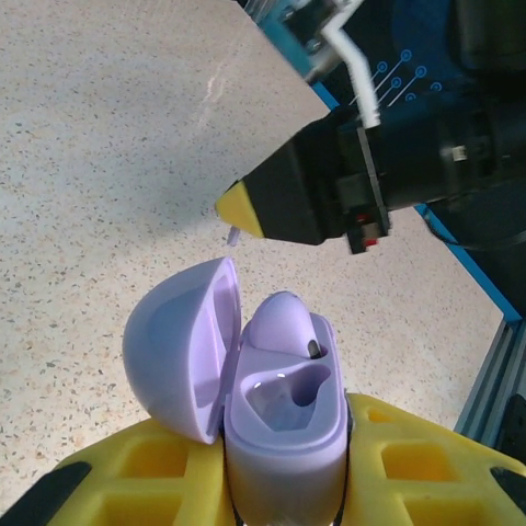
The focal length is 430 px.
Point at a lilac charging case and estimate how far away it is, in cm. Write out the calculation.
Pixel: (201, 375)
Opposite edges: (163, 283), (343, 486)
Size in the image = sqrt((343 - 163)^2 + (486 - 283)^2) = 271 px
True size: about 4.5 cm
Depth = focal length * true size / size in the image = 430 * 4.5 / 271 = 7.1 cm
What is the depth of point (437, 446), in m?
0.067
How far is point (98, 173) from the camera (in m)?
0.362
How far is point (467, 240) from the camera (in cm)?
72.5
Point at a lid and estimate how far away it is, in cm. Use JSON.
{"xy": [184, 329], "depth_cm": 6.4}
